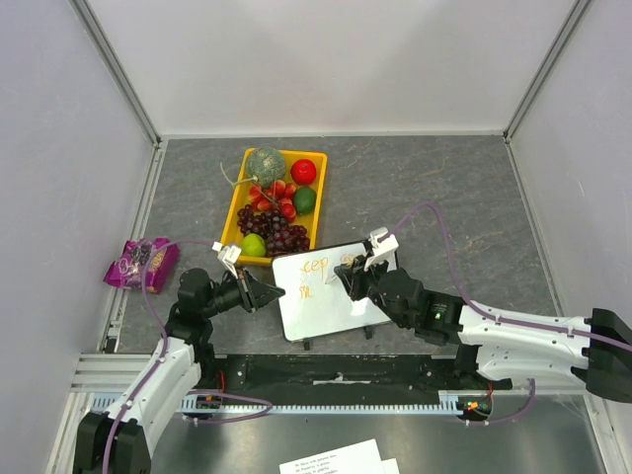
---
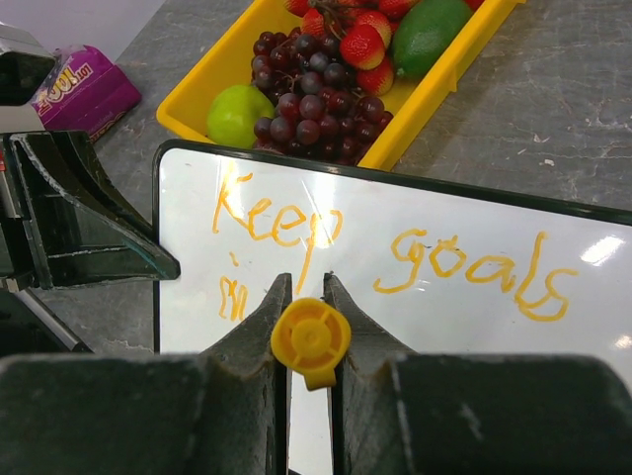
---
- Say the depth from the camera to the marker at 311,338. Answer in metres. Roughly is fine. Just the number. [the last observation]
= 0.08
